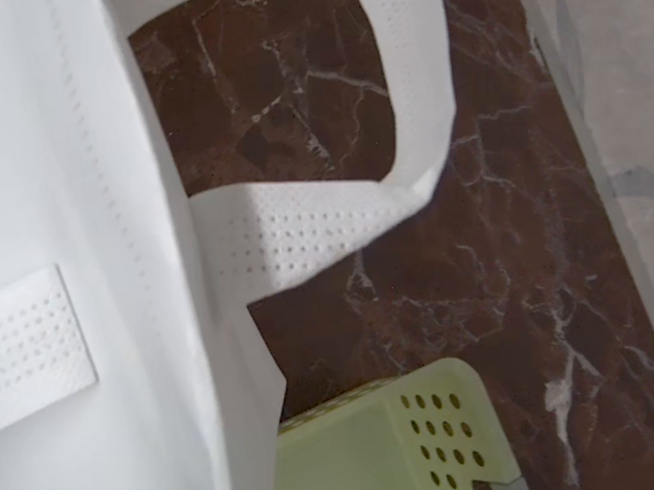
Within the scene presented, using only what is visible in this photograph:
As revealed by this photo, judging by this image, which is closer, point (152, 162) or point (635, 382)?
point (152, 162)

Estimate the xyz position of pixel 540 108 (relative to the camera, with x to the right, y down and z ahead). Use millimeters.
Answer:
(166, -104, 507)

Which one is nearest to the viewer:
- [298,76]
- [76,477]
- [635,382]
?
[76,477]

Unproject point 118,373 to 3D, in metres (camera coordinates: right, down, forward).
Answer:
(-0.043, 0.024, 0.118)

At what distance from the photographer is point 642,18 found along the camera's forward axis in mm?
489

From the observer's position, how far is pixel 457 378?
0.335 m

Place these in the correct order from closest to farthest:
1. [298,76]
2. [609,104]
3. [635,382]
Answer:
1. [298,76]
2. [635,382]
3. [609,104]

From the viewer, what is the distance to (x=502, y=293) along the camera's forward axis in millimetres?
456

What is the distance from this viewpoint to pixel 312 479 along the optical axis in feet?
1.220

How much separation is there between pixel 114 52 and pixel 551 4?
539mm

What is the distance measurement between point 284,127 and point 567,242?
23.3 cm

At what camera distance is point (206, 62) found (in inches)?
15.85

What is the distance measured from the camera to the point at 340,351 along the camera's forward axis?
15.71 inches

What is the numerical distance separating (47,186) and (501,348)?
15.05 inches

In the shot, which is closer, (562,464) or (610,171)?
(562,464)

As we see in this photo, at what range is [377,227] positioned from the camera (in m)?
0.120

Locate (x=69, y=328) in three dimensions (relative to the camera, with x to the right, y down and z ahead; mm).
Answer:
(-54, 16, 117)

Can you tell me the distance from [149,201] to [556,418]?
16.63 inches

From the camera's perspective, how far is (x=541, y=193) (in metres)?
0.489

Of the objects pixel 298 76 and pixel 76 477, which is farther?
pixel 298 76

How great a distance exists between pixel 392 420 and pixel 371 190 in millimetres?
302

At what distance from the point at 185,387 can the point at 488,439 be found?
0.269m

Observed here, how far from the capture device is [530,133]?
1.632 feet
